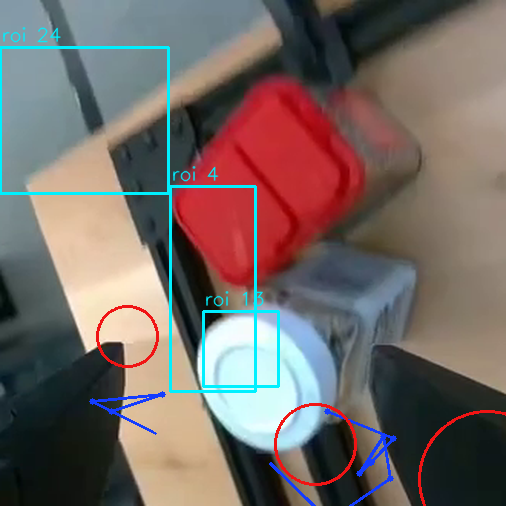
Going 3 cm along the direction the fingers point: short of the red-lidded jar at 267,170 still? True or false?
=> True.
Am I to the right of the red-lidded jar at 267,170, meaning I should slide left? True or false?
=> False.
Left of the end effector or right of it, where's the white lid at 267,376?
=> right
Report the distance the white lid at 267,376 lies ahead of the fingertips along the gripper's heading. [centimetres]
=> 3.5
